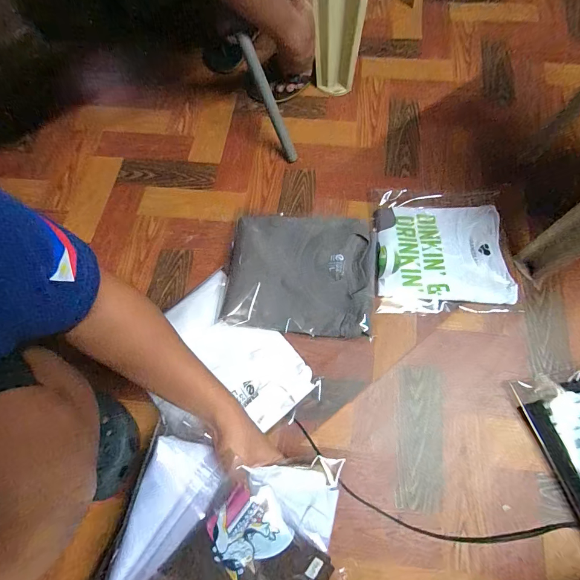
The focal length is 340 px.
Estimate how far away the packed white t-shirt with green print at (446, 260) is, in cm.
61.8
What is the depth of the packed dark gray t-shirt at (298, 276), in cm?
59.7
